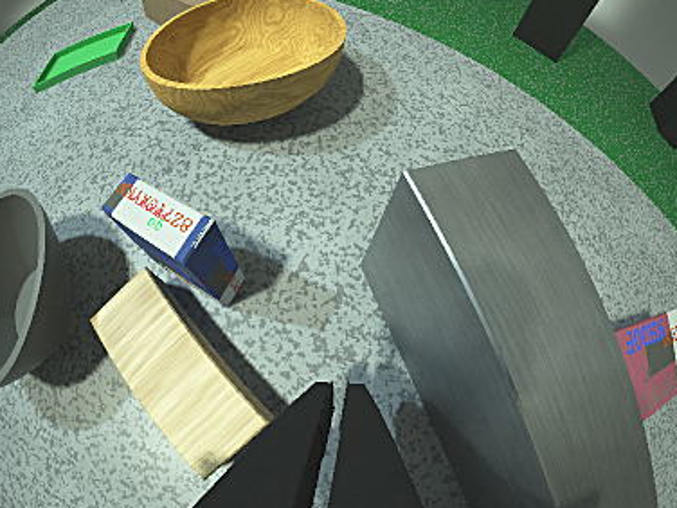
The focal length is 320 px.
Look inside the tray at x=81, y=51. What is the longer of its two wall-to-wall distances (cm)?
~10 cm

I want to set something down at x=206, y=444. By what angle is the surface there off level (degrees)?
~0°

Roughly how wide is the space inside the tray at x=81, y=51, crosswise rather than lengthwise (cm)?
~6 cm

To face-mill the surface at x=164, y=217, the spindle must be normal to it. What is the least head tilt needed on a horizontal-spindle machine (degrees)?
~90°

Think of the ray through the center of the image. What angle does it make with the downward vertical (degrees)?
~23°

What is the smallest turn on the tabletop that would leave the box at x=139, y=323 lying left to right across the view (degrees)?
~46°

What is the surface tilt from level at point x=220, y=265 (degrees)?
~90°

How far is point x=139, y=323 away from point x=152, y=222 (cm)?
~5 cm

